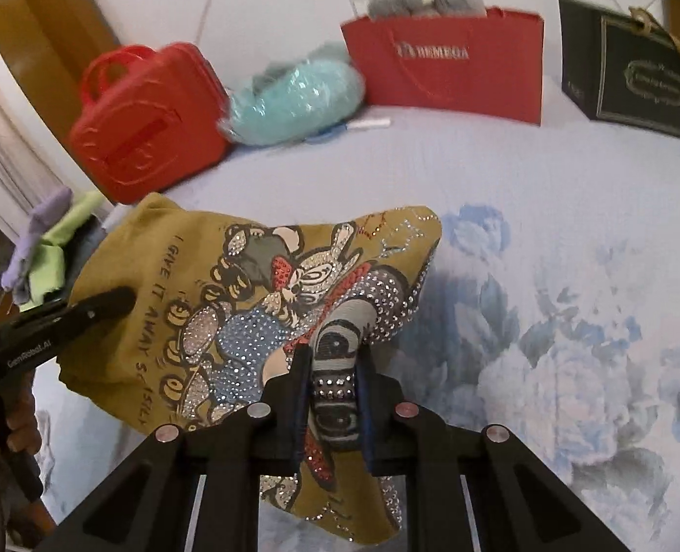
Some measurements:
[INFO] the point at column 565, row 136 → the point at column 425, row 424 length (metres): 0.40
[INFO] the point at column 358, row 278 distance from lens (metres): 0.14
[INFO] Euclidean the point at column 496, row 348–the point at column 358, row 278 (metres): 0.12
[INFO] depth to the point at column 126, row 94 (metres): 0.31
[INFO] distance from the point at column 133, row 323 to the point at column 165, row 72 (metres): 0.38
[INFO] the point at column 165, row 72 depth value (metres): 0.31
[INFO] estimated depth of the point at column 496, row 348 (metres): 0.18
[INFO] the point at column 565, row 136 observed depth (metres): 0.27
